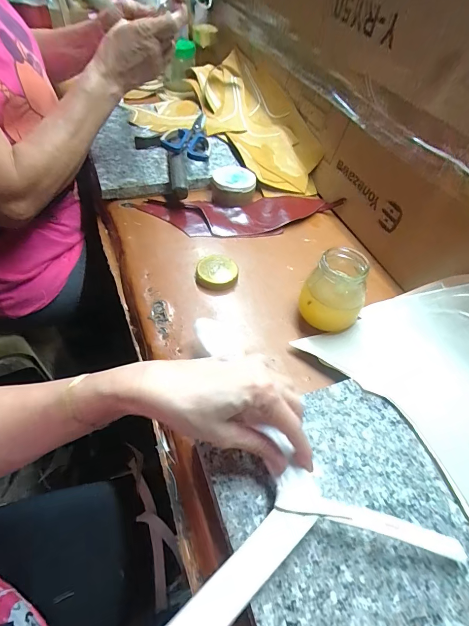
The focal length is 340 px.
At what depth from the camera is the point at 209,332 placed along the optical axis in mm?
379

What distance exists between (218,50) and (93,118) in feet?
1.705

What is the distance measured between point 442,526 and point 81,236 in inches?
24.26

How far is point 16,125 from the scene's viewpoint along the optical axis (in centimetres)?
44.2

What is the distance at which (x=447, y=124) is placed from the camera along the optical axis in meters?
0.358

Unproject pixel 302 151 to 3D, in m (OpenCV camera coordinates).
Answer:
(0.121, -0.286, 0.608)

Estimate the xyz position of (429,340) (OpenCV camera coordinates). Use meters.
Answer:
(0.208, 0.030, 0.366)

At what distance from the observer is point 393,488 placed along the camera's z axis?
29.2 centimetres

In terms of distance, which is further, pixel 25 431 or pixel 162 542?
pixel 162 542

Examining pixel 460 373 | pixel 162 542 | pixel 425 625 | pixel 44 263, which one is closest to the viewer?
pixel 425 625

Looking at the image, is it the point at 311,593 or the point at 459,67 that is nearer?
the point at 311,593

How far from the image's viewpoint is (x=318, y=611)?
23.6 cm

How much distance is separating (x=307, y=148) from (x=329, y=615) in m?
0.613

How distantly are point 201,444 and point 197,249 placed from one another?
278mm

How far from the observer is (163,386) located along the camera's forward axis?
0.239 m

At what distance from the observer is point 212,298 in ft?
1.433

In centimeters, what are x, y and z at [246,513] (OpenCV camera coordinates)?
(0.9, 15.7, 26.9)

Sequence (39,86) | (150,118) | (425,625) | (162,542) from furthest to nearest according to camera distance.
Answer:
(150,118) > (39,86) > (162,542) > (425,625)

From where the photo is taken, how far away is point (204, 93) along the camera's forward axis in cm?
71.3

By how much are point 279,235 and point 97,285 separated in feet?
1.094

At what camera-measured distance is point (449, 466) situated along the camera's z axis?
0.305m
